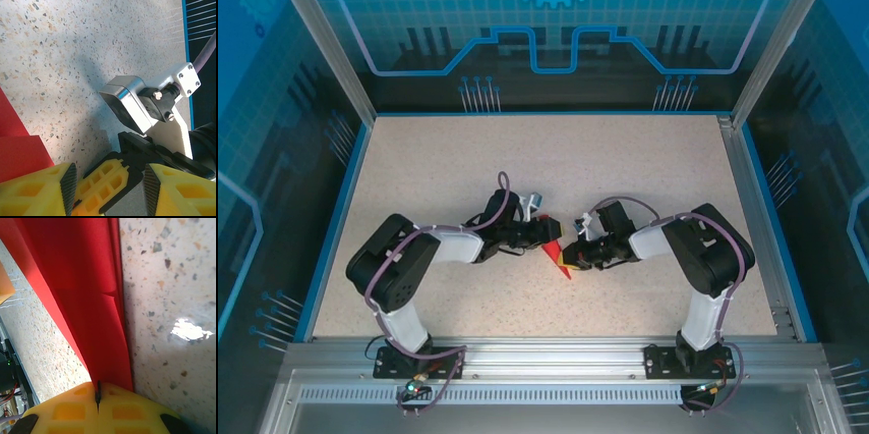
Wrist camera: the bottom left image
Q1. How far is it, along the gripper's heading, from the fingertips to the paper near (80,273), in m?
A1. about 0.006 m

